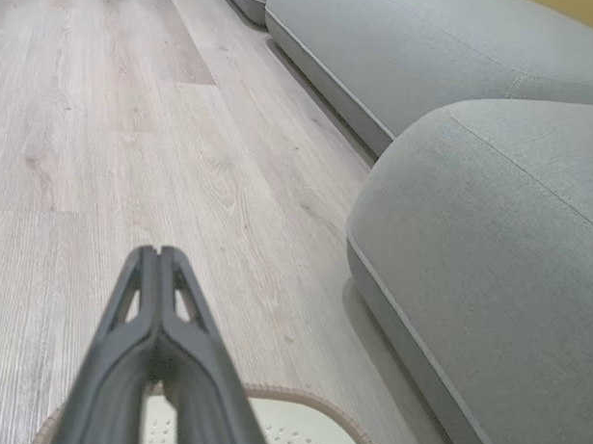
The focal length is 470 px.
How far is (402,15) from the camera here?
43.53 inches

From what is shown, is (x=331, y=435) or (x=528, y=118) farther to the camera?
(x=528, y=118)

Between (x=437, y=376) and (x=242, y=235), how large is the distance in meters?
0.392

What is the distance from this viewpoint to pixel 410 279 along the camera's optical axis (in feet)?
2.070

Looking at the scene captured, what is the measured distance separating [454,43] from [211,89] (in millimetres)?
624

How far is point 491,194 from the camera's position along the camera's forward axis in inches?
21.75

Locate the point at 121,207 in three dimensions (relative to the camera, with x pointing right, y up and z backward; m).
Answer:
(-0.312, 0.026, -0.812)

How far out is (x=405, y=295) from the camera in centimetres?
63.5

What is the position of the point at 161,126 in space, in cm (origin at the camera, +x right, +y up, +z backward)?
(-31.4, 22.7, -107.4)

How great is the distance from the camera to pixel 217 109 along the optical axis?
1224 mm

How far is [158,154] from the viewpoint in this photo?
97.8 centimetres

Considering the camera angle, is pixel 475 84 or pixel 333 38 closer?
pixel 475 84

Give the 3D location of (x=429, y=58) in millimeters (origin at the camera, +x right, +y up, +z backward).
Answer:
(254, 324, -1007)

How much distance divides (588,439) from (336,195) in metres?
0.665

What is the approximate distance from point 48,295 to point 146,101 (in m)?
0.682

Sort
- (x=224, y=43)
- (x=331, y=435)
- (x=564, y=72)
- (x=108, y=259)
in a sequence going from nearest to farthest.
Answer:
(x=331, y=435) → (x=108, y=259) → (x=564, y=72) → (x=224, y=43)

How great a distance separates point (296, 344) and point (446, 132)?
0.344 meters

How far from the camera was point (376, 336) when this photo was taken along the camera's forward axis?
0.767 m

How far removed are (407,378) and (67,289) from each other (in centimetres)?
49.7

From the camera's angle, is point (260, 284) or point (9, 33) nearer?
point (260, 284)

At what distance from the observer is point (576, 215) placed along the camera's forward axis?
0.497 m

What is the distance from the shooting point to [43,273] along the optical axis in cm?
64.4

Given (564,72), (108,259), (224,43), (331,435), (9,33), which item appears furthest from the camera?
(224,43)
